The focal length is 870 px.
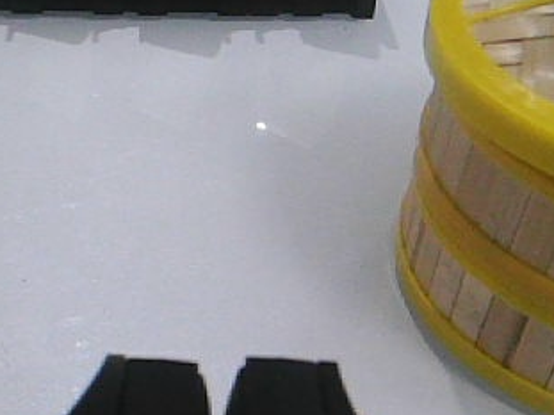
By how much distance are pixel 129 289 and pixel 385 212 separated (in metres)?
0.160

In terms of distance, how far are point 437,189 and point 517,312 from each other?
0.224 feet

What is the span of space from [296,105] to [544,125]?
0.265 meters

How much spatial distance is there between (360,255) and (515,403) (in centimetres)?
11.6

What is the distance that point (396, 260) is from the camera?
19.17 inches

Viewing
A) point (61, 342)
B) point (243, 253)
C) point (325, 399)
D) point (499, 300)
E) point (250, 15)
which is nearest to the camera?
point (325, 399)

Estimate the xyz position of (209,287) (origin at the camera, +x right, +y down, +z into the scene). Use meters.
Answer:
(-0.036, 0.043, 0.461)

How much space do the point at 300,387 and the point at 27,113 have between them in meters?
0.494

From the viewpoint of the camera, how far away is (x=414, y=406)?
1.357ft

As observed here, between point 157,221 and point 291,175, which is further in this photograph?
point 291,175

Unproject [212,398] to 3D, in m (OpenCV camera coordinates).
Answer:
(-0.030, 0.089, 0.406)

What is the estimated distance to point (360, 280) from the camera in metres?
0.474

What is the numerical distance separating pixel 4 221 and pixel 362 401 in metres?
0.224

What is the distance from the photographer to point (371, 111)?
1.953ft

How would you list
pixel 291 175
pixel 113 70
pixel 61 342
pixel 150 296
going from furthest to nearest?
pixel 113 70, pixel 291 175, pixel 150 296, pixel 61 342

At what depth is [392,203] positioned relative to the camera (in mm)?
524

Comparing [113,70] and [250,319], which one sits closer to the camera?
[250,319]

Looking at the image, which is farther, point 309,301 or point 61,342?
point 309,301

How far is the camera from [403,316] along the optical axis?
45.7 cm

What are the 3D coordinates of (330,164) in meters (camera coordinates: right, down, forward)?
(0.033, -0.027, 0.549)

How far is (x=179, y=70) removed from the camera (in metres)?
0.617

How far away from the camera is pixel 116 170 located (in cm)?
52.9

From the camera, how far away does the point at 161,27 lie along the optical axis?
0.657 meters
